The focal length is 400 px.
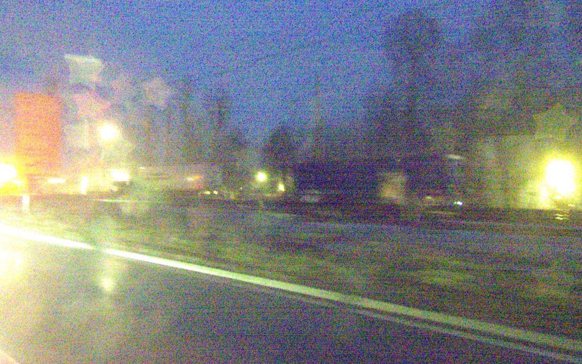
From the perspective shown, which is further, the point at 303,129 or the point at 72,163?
the point at 303,129

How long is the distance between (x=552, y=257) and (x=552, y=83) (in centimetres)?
3753

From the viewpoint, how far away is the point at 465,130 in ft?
112

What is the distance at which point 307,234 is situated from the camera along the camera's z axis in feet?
30.5

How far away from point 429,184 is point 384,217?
66.7 feet

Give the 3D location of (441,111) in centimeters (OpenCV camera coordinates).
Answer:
(1433, -649, 3908)

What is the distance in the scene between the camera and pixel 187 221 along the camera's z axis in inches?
473

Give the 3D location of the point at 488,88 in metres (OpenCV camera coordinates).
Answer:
(17.42, -7.99, 36.19)

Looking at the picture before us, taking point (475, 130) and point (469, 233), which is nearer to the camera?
point (469, 233)

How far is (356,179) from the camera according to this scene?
3305cm

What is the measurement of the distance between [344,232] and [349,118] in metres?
44.3

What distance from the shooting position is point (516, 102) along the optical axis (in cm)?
4284

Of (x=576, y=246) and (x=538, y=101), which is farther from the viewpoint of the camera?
(x=538, y=101)

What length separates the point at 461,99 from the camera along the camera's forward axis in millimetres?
38643

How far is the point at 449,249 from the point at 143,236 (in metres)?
6.84

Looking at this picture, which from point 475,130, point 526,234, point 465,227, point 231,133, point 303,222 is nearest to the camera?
point 526,234

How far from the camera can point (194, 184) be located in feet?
149

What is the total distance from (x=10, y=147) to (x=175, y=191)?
31406 mm

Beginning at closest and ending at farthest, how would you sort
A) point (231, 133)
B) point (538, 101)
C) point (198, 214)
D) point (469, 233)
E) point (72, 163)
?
point (469, 233) → point (198, 214) → point (72, 163) → point (538, 101) → point (231, 133)

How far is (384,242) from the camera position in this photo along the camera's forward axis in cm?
796

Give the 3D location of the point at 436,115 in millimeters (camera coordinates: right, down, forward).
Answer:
(14026, -6295, 39599)

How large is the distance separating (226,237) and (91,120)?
12948 millimetres

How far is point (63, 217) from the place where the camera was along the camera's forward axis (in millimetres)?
14591
